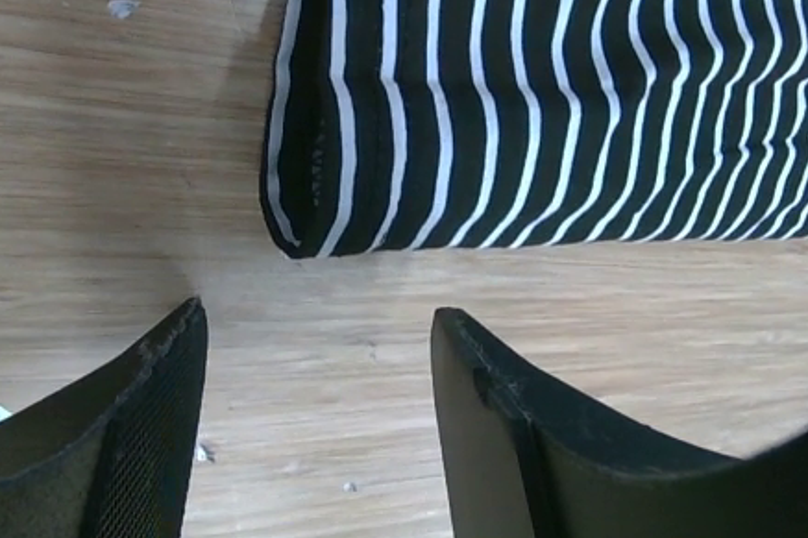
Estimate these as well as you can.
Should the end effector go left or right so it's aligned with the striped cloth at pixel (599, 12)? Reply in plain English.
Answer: Horizontally, the striped cloth at pixel (599, 12) is offset from the gripper to the right.
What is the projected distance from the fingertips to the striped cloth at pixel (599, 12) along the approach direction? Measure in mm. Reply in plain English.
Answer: The remaining forward travel before the fingers are even with the striped cloth at pixel (599, 12) is 49 mm.
